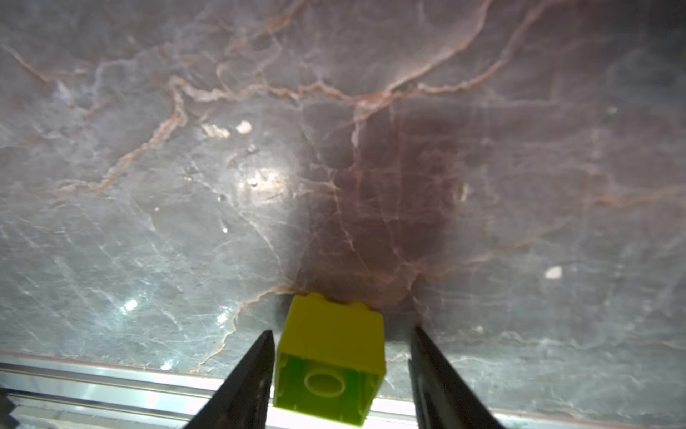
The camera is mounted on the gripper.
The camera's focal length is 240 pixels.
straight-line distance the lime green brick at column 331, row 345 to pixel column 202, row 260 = 0.055 m
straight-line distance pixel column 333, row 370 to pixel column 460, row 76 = 0.082 m
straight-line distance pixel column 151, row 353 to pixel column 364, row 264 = 0.121 m
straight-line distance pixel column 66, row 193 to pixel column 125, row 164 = 0.029 m
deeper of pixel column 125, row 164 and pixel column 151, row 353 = Pixel column 151, row 353
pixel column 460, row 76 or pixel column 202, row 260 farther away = Pixel column 202, row 260
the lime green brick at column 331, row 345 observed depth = 0.072 m
